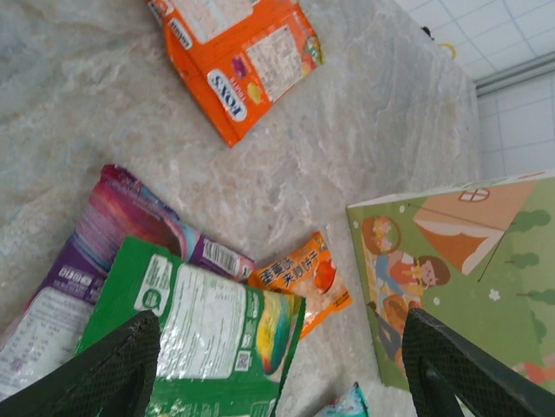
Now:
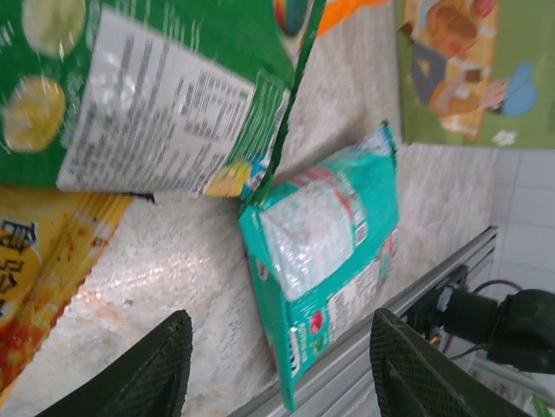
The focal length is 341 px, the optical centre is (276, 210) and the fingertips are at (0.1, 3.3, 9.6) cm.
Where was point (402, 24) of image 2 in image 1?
[369, 301]
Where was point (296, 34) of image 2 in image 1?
[279, 364]
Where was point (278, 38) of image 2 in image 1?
[266, 377]
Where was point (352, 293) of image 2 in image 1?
out of view
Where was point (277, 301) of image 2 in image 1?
out of view
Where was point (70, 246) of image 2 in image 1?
out of view
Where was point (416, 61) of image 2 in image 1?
[381, 329]
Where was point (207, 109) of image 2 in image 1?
out of view
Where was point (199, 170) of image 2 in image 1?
out of view
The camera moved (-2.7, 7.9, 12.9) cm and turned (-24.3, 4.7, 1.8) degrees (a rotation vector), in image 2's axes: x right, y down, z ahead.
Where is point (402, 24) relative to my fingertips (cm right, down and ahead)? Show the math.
In image 1: (369, 301)
Lens distortion: small
Corrected for the turn = (369, 301) rotated by (24.3, -4.7, -1.8) degrees = (338, 151)
Disparity in y = 151 − 24 = 127 px
Pixels from centre = 151 − 210 = -59 px
Depth = (focal length × move down − pixels from centre × move ahead) ÷ disparity = (341 × 7.9 − (-59) × 12.9) ÷ 127 = (2693.9 − (-761.1)) ÷ 127 = 3455 ÷ 127 = 27.2 cm
Right of the camera ≈ 10.2 cm
Down from the camera ≈ -14.9 cm
Offset = (right, down, depth) − fingertips = (10.2, -14.9, 27.2) − (0.1, 3.3, 9.6) = (10.1, -18.2, 17.6) cm
Between the fingers? no
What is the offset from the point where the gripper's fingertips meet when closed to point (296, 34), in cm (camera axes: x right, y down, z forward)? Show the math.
In image 1: (279, 364)
Lens distortion: small
Corrected for the turn = (279, 364) rotated by (24.3, -4.7, -1.8) degrees = (254, 210)
Disparity in y = 210 − 34 = 176 px
Pixels from centre = 210 − 210 = 0 px
Depth = (focal length × move down − pixels from centre × move ahead) ÷ disparity = (341 × 7.9 − 0 × 12.9) ÷ 176 = (2693.9 − 0) ÷ 176 = 2693.9 ÷ 176 = 15.3 cm
Right of the camera = (x − centre x) × depth ÷ focal length = (296 − 276) × 15.3 ÷ 341 = 0.9 cm
Down from the camera = (y − centre y) × depth ÷ focal length = (34 − 210) × 15.3 ÷ 341 = -7.9 cm
Offset = (right, down, depth) − fingertips = (0.9, -7.9, 15.3) − (0.1, 3.3, 9.6) = (0.8, -11.2, 5.7) cm
Between the fingers? no
